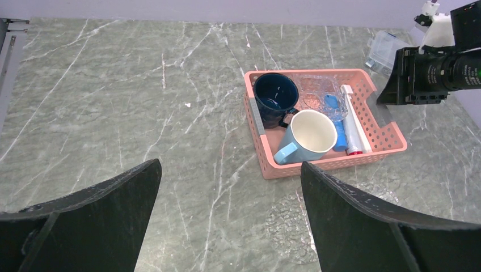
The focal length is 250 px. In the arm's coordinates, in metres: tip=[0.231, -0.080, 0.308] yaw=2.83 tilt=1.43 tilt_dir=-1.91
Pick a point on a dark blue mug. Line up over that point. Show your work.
Dark blue mug: pixel (276, 93)
Going straight down, the gripper lands at: (197, 240)
Error right in the image: about 0.133 m
Error up in the image: about 0.285 m
Image right, in the arm's axes = (cos(yaw), sin(yaw)) = (cos(2.83), sin(2.83)) = (-0.952, 0.307)
Image up, in the arm's axes = (-sin(yaw), cos(yaw)) = (-0.307, -0.952)
Move = error right * image right + error up * image up = 0.133 * (-0.952, 0.307) + 0.285 * (-0.307, -0.952) = (-0.214, -0.230) m
Target = tip + move = (0.231, -0.080) + (-0.214, -0.230) = (0.017, -0.310) m
Distance to move = sqrt((-0.214)^2 + (-0.230)^2) = 0.314 m
Lined up before the move (within 0.02 m)? 0.314 >= 0.02, so no
